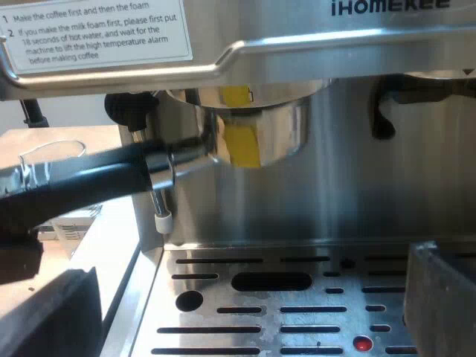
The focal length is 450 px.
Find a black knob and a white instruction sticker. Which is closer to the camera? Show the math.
Black knob: at (130, 108), depth ≈ 28.7 cm
White instruction sticker: at (96, 34), depth ≈ 16.7 cm
Comparison: 16.7 < 28.7
Closer to the camera: white instruction sticker
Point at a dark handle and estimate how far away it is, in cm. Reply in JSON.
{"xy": [89, 178], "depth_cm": 22.4}
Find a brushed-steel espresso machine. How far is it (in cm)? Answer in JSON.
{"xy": [327, 178], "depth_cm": 32.3}
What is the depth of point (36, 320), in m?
0.078
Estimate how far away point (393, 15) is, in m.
0.157
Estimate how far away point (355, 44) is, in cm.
16.3
